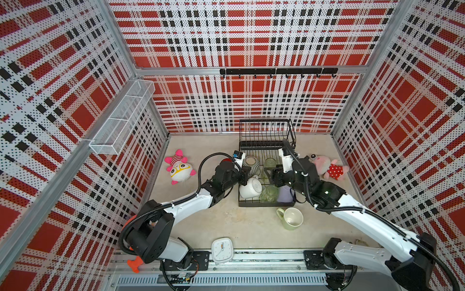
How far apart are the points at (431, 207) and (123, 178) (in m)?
1.258
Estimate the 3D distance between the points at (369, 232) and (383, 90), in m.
0.716
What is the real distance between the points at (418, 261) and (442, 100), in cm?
54.1
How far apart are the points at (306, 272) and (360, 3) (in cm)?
111.6
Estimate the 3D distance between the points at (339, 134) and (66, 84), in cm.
139.8
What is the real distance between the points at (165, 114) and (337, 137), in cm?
118.4
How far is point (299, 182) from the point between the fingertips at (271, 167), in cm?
19.7
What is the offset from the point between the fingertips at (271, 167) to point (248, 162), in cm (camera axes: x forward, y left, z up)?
20.9, 9.0, 0.8
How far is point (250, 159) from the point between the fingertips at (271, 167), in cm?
24.1
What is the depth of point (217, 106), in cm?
112.6
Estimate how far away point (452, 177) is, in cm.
56.7
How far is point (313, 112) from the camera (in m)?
1.164
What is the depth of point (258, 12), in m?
0.740
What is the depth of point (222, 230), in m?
0.854
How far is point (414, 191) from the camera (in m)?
0.694
